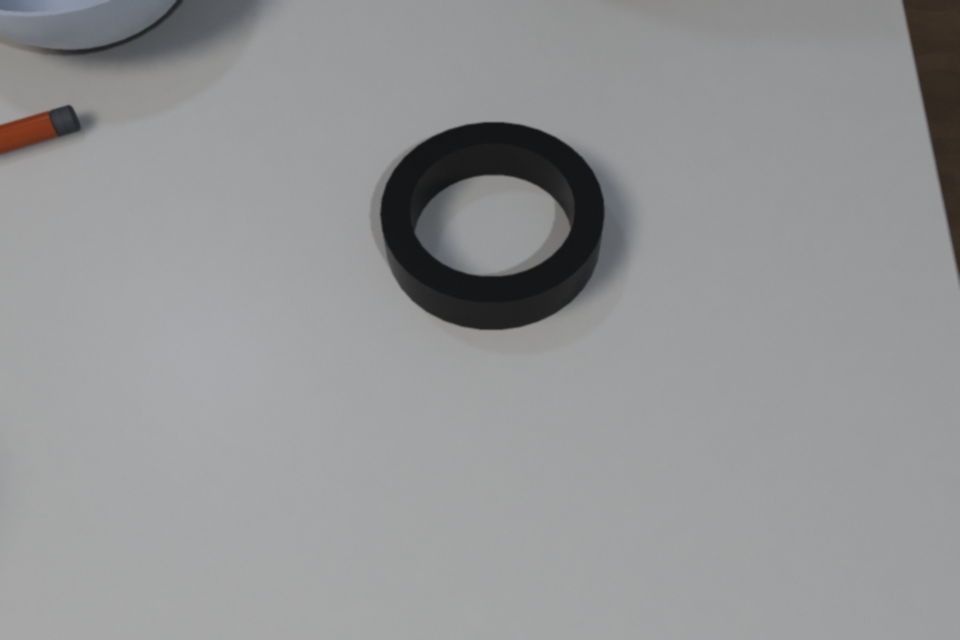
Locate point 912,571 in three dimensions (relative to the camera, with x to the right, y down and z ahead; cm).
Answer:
(17.1, 9.9, 39.1)

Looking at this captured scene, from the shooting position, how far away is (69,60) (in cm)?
54.4

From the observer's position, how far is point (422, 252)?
1.459 ft

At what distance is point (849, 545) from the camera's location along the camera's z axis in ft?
1.303

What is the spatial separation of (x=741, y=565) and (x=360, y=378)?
0.179m

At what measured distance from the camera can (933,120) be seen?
5.200ft

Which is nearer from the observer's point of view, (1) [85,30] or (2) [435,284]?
(2) [435,284]

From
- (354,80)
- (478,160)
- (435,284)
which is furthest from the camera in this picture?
(354,80)

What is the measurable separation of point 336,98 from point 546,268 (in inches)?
6.53

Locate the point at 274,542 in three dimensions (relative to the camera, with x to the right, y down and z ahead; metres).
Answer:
(-0.084, 0.091, 0.403)

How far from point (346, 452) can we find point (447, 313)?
3.03 inches

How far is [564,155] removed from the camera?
47.1 centimetres

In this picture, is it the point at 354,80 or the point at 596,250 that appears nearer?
the point at 596,250

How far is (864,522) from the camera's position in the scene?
15.82 inches

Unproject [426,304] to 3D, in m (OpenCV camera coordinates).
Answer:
(-0.024, -0.007, 0.451)

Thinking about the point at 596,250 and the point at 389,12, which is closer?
the point at 596,250

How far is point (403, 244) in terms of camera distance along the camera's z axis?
447 mm

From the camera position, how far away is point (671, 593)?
0.389m

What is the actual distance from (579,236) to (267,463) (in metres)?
0.169

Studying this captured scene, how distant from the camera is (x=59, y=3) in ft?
1.840

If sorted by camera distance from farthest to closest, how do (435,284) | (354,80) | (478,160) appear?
(354,80) > (478,160) > (435,284)

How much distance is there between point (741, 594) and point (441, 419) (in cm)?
14.2

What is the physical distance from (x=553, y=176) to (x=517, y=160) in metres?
0.021
